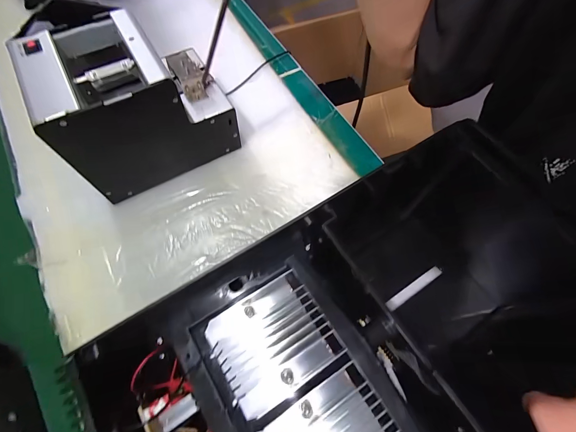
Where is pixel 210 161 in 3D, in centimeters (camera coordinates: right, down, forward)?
(-10.6, -7.5, 39.4)

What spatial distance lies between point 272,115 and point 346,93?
95.7cm

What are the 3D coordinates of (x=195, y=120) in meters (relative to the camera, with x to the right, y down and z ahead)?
(-0.107, -0.109, 0.331)

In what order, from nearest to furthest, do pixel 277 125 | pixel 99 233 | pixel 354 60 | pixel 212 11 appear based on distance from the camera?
pixel 99 233
pixel 277 125
pixel 212 11
pixel 354 60

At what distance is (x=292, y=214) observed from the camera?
36.6cm

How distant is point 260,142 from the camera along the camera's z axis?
1.361 feet

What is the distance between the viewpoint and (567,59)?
206 millimetres

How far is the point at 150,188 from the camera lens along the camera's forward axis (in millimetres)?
373

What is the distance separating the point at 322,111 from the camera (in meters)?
0.449

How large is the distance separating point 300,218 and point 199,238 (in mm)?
176

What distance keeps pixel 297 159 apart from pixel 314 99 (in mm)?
125

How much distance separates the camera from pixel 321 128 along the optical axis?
42.7 cm

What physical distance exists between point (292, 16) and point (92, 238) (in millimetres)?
2017

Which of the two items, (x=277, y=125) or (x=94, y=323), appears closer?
(x=94, y=323)

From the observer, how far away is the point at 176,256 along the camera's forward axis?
1.116 feet

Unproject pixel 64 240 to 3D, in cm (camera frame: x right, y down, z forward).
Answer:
(-26.5, 2.9, 34.3)

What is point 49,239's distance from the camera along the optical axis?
344 millimetres

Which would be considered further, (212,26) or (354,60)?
(354,60)

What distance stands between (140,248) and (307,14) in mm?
1995

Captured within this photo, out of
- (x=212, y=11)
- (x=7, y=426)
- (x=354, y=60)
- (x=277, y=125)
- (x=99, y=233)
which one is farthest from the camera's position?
(x=354, y=60)

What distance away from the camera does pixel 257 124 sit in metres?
0.427

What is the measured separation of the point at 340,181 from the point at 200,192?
0.604 ft

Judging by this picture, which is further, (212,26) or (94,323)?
(212,26)
